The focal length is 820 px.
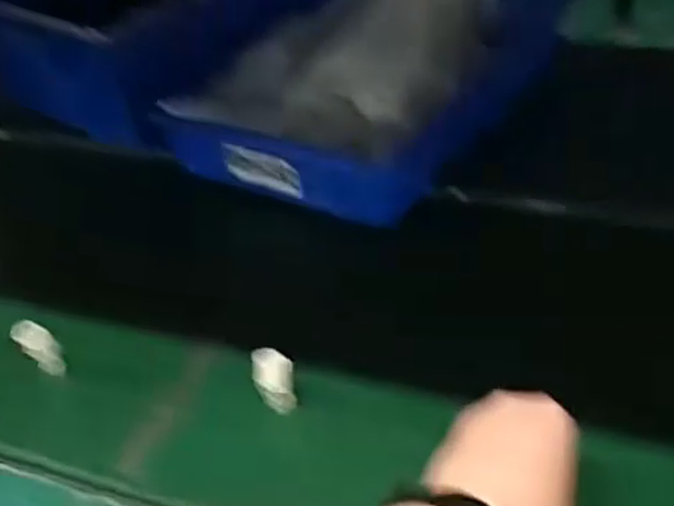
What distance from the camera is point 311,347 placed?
0.842 m

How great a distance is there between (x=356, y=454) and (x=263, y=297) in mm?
272

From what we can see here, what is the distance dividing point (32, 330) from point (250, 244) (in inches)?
9.82

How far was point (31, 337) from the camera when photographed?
25.11 inches

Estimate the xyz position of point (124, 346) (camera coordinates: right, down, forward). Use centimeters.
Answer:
(-18.8, 8.2, 73.6)

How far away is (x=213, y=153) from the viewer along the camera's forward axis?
0.827m

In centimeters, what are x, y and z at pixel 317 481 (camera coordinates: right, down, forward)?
(-1.4, 16.3, 58.7)

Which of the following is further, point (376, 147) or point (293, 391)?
point (376, 147)

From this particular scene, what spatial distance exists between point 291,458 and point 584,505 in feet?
0.672

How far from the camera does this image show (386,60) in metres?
0.835

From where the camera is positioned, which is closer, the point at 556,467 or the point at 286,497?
the point at 556,467

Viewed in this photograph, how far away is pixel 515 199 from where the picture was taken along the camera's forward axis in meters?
0.846

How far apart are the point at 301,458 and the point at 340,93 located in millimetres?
383

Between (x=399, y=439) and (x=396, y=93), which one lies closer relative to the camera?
(x=399, y=439)

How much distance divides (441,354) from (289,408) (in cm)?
29.3

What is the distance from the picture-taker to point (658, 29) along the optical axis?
214.2 cm

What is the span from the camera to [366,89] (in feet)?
2.670

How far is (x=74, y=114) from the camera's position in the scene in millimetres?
1029

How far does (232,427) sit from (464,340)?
1.102ft

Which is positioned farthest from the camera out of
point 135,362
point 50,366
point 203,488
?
point 135,362

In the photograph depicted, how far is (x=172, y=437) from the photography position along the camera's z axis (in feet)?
1.900

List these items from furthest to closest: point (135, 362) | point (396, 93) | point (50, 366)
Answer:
point (396, 93), point (135, 362), point (50, 366)

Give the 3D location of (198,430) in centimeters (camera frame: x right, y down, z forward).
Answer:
(-9.8, 12.5, 58.5)
